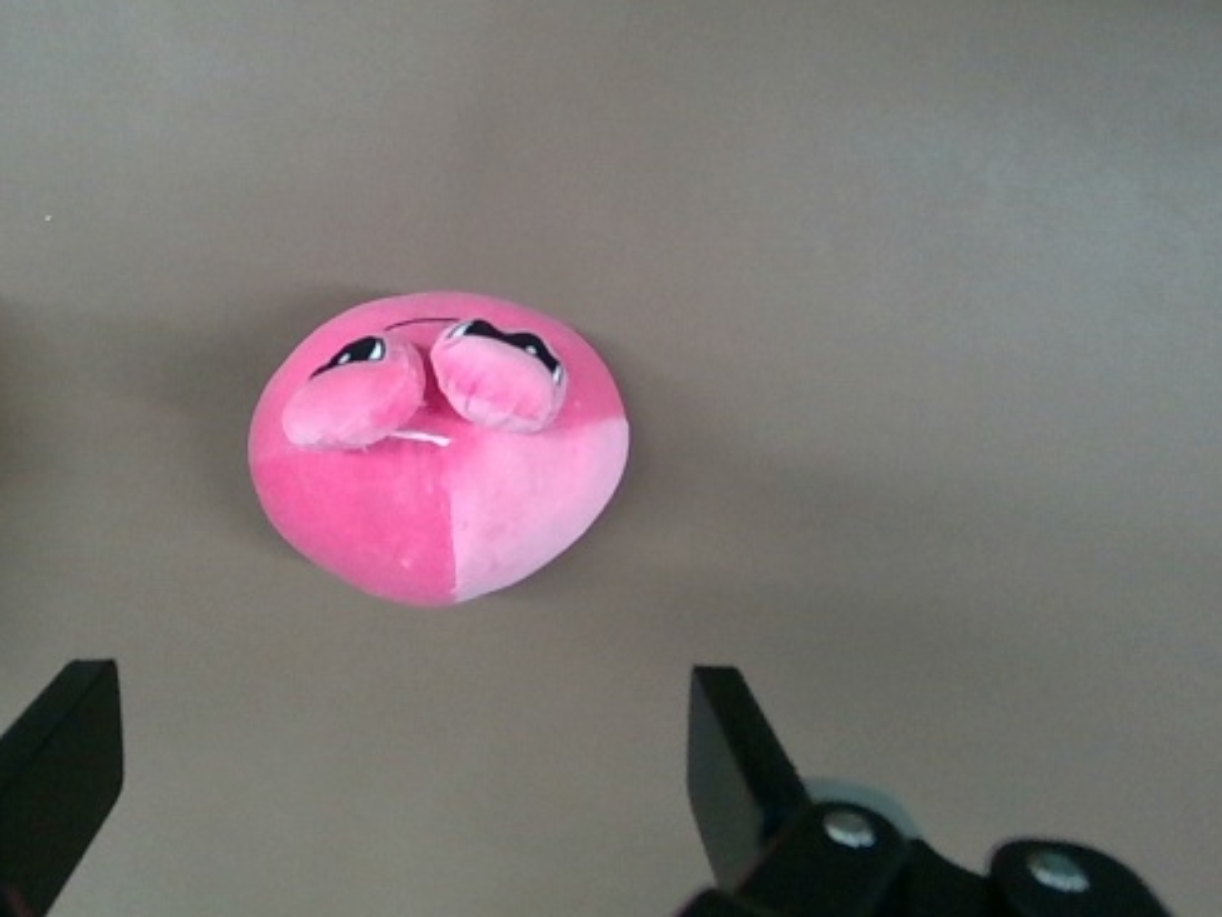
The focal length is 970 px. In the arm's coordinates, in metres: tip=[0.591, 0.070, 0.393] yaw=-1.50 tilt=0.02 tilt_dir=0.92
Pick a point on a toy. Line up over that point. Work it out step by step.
Toy: pixel (441, 447)
Going straight down, the gripper lands at: (456, 418)
Offset right in the image ≈ -0.007 m
Offset up in the image ≈ -0.013 m
Image right, in the arm's axes = (cos(yaw), sin(yaw)) = (cos(-1.50), sin(-1.50)) = (0.071, -0.997)
Image up, in the arm's axes = (-sin(yaw), cos(yaw)) = (0.997, 0.071)
Move = offset right × image right + offset up × image up = -0.007 × (0.071, -0.997) + (-0.013) × (0.997, 0.071) = (-0.013, 0.006) m
New position = tip + move = (0.591, 0.070) + (-0.013, 0.006) = (0.578, 0.076) m
Length of the move = √((-0.013)² + 0.006²) = 0.014 m
Lined up to begin with (within 0.02 m)? 0.014 < 0.02, so yes
